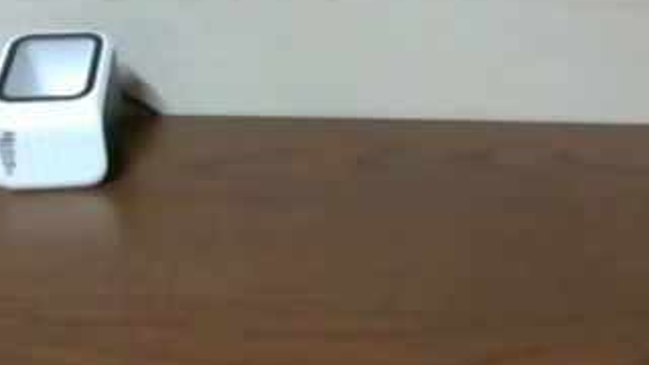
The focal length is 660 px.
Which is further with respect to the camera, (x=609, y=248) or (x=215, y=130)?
(x=215, y=130)

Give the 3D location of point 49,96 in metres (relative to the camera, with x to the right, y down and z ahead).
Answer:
(-0.200, -0.062, 0.493)

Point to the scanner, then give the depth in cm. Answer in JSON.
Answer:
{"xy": [47, 112], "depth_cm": 47.3}

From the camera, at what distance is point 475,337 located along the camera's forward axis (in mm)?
348

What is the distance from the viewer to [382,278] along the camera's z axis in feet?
1.30

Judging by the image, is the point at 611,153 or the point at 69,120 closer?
the point at 69,120

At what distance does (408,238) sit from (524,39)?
237 millimetres

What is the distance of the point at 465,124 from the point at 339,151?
0.411ft

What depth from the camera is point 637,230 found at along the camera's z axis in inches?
17.19

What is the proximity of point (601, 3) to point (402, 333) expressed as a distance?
0.36m

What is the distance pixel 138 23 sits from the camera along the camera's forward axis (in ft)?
1.92

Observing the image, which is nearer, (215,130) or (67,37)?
(67,37)

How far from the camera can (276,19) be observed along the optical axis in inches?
22.61

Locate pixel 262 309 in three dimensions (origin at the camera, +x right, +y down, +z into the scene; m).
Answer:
(-0.035, 0.072, 0.374)

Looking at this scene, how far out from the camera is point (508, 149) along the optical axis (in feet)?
1.81

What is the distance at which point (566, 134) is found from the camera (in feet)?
1.89

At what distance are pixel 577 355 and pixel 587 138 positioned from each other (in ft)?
0.93

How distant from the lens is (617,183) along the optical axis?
0.49 m
